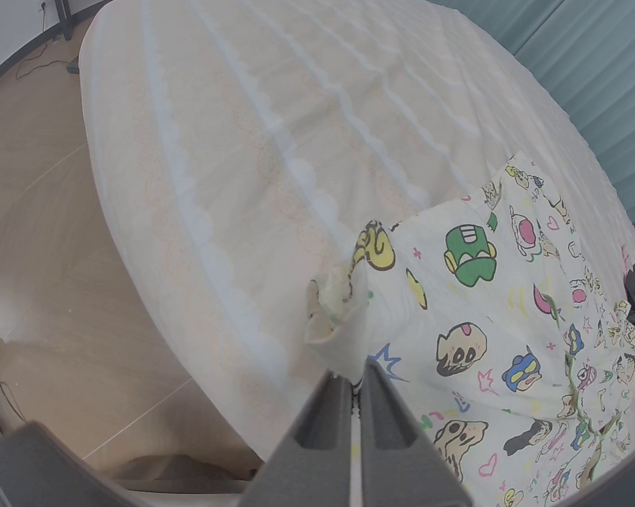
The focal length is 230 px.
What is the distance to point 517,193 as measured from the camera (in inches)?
8.26

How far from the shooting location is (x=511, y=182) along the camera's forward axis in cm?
21.5

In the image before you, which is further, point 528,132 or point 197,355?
point 528,132

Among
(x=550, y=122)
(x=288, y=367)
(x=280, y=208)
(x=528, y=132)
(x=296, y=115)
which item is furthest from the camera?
(x=550, y=122)

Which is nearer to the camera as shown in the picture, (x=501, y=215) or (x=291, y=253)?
(x=291, y=253)

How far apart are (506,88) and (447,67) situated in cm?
22.9

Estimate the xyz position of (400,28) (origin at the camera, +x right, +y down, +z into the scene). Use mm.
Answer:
(144, -439, 313)

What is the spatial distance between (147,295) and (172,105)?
148mm

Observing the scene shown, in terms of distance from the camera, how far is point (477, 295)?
143mm

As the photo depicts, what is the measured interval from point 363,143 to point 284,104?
7.6cm

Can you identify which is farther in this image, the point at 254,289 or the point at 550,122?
the point at 550,122

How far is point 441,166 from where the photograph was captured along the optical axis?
19.6 centimetres

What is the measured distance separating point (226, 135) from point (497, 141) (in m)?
0.341

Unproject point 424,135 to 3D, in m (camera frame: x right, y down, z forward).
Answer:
(0.109, -0.124, 0.208)

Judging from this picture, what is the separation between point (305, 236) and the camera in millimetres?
147

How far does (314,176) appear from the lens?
16.1cm

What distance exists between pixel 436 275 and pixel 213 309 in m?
0.140

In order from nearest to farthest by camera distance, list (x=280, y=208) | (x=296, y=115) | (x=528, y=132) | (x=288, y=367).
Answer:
(x=288, y=367) < (x=280, y=208) < (x=296, y=115) < (x=528, y=132)

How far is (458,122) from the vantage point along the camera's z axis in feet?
0.749

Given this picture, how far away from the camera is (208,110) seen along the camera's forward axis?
6.31 inches

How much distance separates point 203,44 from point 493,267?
1.167 ft

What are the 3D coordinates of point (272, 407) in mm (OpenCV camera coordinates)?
(-27, 86, 119)

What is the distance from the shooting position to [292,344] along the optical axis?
0.127 m
